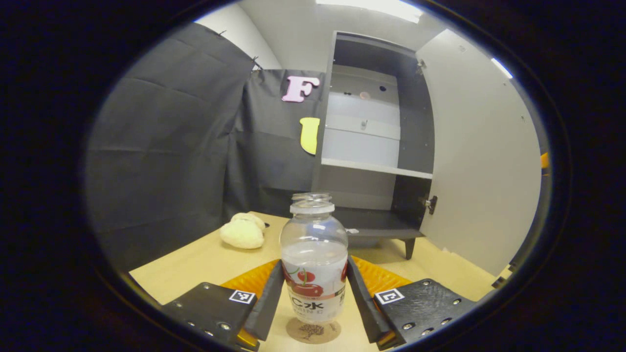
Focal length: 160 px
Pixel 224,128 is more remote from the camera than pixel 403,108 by 35.2 cm.
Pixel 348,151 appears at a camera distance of 66.4 cm.
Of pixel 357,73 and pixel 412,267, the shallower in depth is pixel 412,267.
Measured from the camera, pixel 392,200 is 64.4 cm away.
